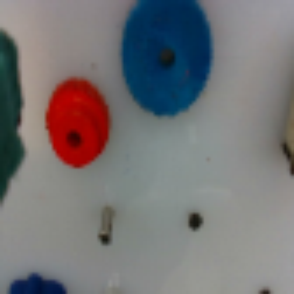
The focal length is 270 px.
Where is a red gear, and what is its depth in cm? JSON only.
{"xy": [78, 120], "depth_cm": 27.2}
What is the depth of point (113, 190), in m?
0.338
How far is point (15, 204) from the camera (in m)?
0.355
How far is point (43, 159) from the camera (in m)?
0.327
